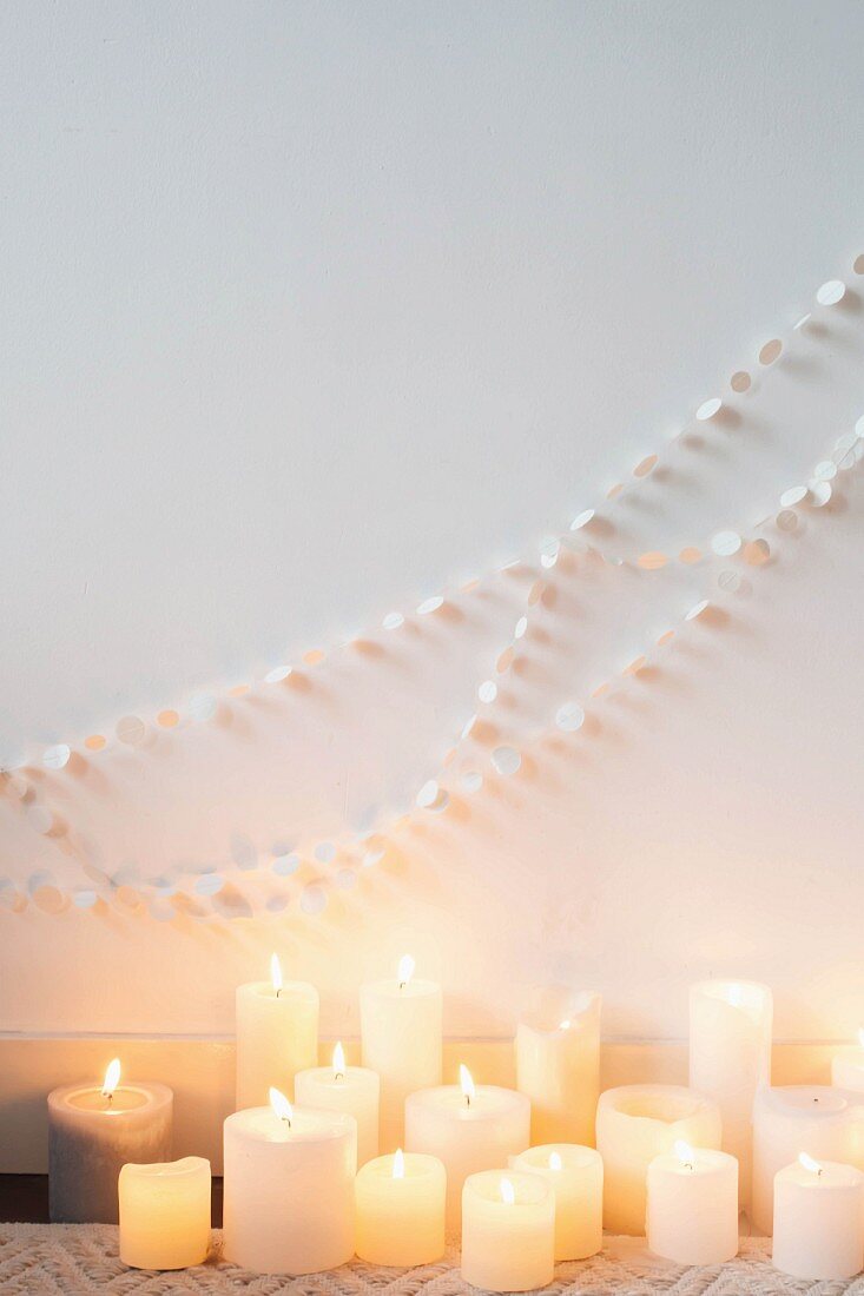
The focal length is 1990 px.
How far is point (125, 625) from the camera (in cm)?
173.7
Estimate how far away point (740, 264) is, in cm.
172.0
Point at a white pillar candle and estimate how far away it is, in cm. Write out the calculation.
Pixel: (733, 1059)
Edges: (727, 982), (740, 1204)
Span in pixels = √((740 - 727)² + (1204 - 982)²) = 222 px
Actual span ≈ 18.5 cm
Distance from the camera = focal length · actual span / span in pixels = 1990 · 18.5 / 222 = 165.8 cm
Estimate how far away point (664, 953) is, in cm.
173.0
